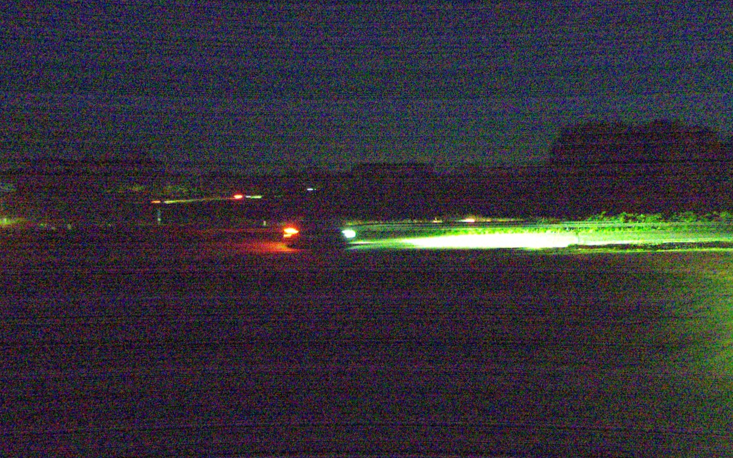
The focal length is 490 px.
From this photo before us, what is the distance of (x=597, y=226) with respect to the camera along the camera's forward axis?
4556 centimetres

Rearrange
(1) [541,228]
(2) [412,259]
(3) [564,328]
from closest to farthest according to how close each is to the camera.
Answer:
(3) [564,328]
(2) [412,259]
(1) [541,228]

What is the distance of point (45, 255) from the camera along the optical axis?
2900 centimetres

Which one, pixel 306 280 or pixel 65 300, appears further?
pixel 306 280

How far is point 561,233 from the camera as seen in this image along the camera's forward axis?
4172 centimetres

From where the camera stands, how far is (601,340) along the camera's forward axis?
6771mm

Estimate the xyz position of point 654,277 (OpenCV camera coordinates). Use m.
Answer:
(10.16, 1.63, 17.15)

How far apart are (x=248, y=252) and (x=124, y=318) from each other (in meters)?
19.8

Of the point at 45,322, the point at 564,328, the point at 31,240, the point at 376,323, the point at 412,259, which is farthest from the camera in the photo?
the point at 31,240

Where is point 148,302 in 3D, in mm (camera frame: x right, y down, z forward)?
(-5368, 1744, 12202)

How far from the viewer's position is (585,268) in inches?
797

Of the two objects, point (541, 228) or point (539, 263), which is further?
point (541, 228)

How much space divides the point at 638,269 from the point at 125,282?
759 inches

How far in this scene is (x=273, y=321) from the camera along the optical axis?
370 inches

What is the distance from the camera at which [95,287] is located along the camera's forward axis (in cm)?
1545

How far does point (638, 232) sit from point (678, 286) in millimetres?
32140

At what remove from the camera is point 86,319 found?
1010cm

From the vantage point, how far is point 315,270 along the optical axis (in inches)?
787

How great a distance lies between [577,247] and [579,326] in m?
25.6

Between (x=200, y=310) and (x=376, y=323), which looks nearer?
(x=376, y=323)

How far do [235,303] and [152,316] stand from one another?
213cm

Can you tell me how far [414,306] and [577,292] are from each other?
522 centimetres

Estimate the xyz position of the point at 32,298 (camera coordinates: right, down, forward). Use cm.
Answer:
(-912, 182, 1358)
